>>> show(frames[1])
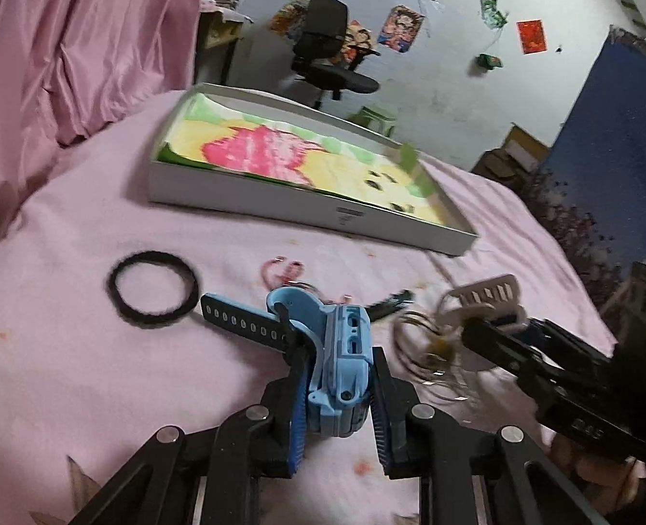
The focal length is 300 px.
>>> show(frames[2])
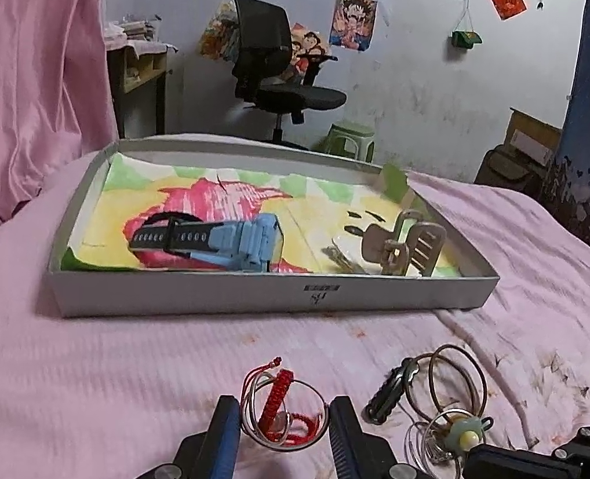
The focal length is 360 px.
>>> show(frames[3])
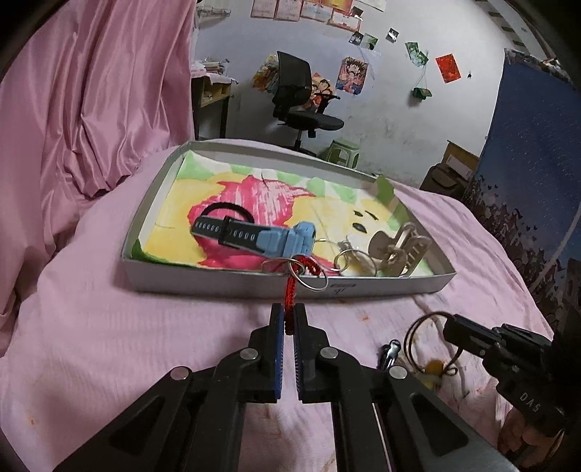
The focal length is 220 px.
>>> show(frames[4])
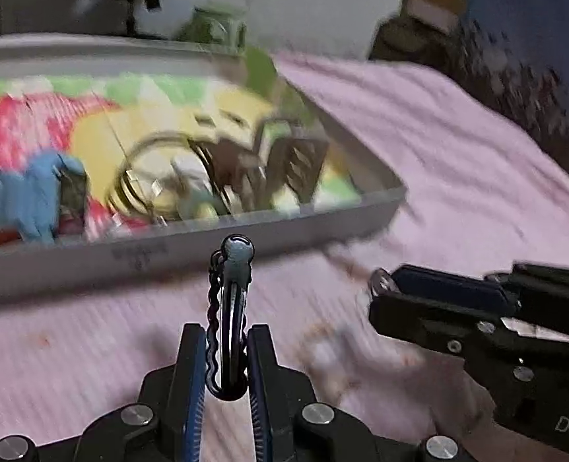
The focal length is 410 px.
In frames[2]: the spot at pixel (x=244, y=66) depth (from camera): 61.5 inches
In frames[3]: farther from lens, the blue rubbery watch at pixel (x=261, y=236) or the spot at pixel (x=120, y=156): the spot at pixel (x=120, y=156)
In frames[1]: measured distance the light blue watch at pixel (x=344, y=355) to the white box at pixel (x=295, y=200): 6.0 inches
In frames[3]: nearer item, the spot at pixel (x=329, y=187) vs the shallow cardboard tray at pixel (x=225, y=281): the shallow cardboard tray at pixel (x=225, y=281)
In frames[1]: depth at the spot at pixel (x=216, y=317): 5.5 inches
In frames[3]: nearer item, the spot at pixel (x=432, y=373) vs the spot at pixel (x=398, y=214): the spot at pixel (x=432, y=373)
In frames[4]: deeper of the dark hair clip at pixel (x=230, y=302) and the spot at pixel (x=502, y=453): the spot at pixel (x=502, y=453)
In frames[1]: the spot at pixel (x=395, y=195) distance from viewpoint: 14.9 inches
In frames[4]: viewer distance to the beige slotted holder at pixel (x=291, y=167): 8.7 inches
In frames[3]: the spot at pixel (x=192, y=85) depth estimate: 24.8 inches
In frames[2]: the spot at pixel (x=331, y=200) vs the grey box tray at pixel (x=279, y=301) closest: the grey box tray at pixel (x=279, y=301)
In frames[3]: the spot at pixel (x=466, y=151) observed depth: 44.0 inches
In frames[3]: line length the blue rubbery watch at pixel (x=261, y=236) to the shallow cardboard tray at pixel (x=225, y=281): 1.7 inches
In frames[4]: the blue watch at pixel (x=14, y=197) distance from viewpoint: 5.1 inches
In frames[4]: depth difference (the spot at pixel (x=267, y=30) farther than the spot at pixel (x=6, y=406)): 81.8 inches
